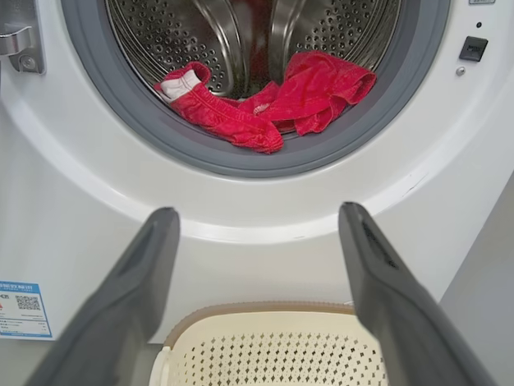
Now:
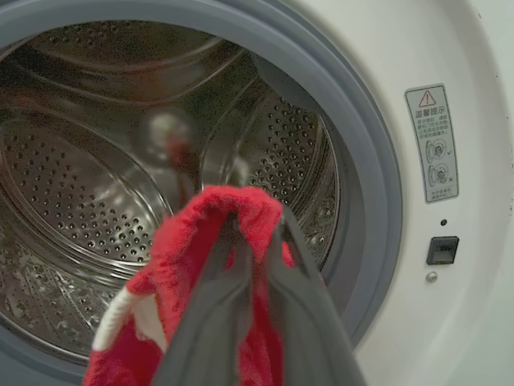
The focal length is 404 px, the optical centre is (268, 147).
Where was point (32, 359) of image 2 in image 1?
[152, 99]
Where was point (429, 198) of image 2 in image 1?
[471, 0]
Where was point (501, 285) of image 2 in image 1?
[513, 83]
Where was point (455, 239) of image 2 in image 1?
[484, 41]
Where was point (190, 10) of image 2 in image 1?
out of view
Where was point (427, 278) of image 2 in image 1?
[457, 72]
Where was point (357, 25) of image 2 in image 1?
out of view
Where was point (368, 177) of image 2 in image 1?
out of view
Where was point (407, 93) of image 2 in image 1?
out of view
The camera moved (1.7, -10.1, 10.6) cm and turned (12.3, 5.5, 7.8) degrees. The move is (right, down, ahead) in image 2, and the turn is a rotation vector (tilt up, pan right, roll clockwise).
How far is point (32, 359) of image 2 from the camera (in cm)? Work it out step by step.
Same point in image 1: (152, 99)
Lens distortion: small
Corrected for the turn = (152, 99) rotated by (-12.3, -5.5, -7.8) degrees = (109, 205)
Disparity in y = 205 - 359 = -154 px
Pixels from centre = 205 - 147 = 58 px
Depth = (focal length * move down - pixels from centre * move ahead) / disparity = (404 * (-10.1) - 58 * 10.6) / (-154) = (-4080.4 - 614.8) / (-154) = -4695.2 / (-154) = 30.5 cm
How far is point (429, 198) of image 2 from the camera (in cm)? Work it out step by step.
Same point in image 1: (471, 0)
Lens distortion: small
Corrected for the turn = (471, 0) rotated by (-12.3, -5.5, -7.8) degrees = (401, 75)
Disparity in y = 75 - 198 = -123 px
Pixels from centre = 75 - 147 = -72 px
Depth = (focal length * move down - pixels from centre * move ahead) / disparity = (404 * (-10.1) - (-72) * 10.6) / (-123) = (-4080.4 - (-763.2)) / (-123) = -3317.2 / (-123) = 27.0 cm
